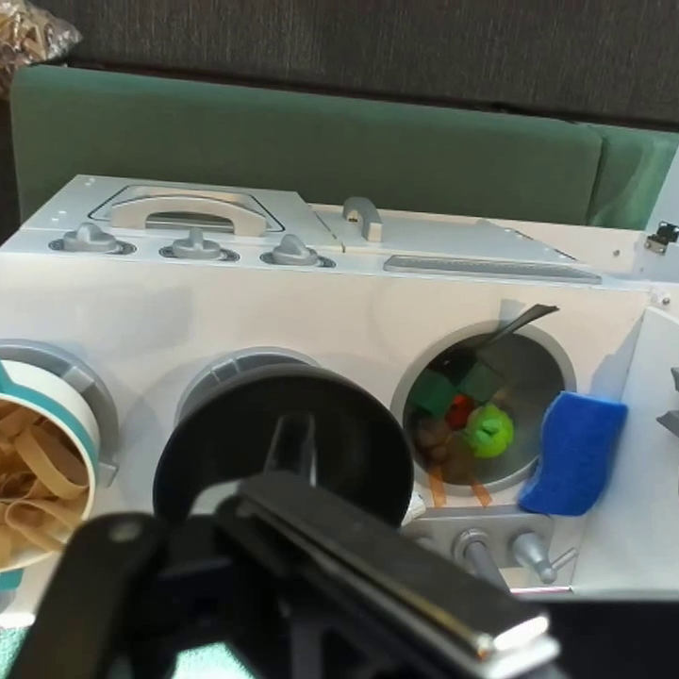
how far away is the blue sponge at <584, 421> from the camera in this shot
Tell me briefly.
From where the picture was taken, the blue sponge at <584, 421> is about 57.4 cm away.
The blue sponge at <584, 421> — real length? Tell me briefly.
The longest visible dimension of the blue sponge at <584, 421> is 11.0 cm.
